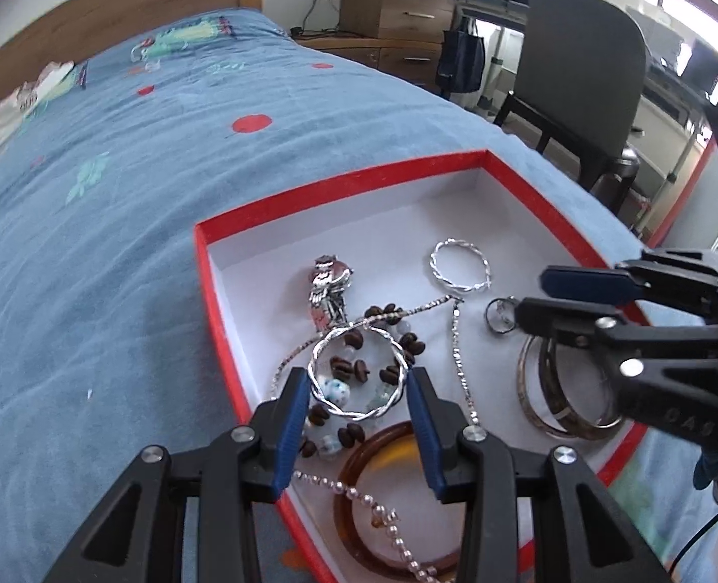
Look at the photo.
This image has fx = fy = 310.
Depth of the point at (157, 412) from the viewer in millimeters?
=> 116
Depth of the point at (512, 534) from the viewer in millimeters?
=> 41
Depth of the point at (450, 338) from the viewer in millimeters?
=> 156
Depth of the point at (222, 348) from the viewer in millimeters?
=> 112
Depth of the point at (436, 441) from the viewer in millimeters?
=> 75
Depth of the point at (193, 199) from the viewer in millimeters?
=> 204
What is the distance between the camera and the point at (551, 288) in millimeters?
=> 145
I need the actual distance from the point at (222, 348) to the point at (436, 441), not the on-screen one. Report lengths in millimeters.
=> 84
